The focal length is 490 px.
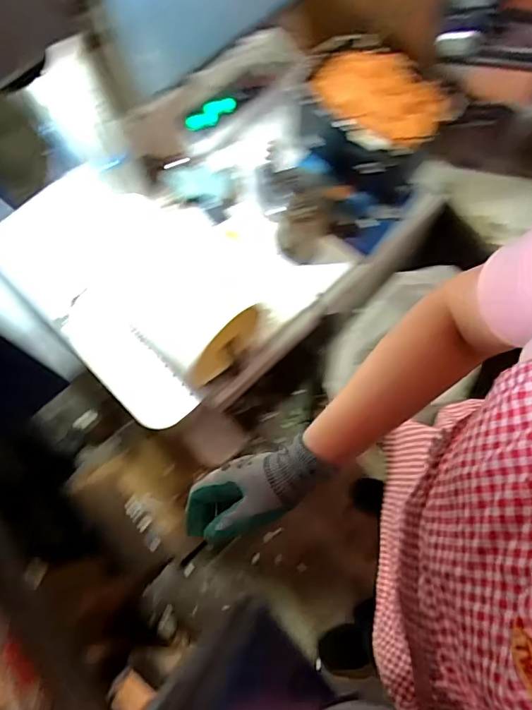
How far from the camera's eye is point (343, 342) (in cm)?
115.6

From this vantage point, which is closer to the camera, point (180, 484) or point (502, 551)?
point (502, 551)

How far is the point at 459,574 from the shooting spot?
32.8cm

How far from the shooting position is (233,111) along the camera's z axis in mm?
1070

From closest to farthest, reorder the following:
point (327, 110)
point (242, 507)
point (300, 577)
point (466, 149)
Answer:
point (242, 507) → point (327, 110) → point (466, 149) → point (300, 577)

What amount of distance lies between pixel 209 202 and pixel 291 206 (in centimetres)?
27.4

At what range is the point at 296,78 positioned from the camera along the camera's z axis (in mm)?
927

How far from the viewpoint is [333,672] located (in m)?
1.315

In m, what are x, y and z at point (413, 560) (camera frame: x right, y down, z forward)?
(0.158, 0.220, 0.525)

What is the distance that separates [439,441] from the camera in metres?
0.512

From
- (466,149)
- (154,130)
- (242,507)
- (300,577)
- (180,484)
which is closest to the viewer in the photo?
(242,507)

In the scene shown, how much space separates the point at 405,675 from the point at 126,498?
110.6 centimetres

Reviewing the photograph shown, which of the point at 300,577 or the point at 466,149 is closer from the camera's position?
the point at 466,149

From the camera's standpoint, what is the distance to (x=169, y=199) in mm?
1019

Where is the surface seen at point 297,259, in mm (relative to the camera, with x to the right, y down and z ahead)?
(65, -197, 1014)

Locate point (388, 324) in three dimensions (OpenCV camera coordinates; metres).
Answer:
(0.293, -0.074, 1.176)

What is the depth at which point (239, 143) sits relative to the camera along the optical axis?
1115 mm

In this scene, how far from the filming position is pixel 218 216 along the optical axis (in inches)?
40.12

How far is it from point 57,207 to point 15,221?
0.092m

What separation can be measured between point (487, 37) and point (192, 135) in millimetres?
589

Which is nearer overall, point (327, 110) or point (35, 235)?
point (327, 110)

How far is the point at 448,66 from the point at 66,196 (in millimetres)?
780

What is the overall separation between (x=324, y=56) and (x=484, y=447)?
880 mm
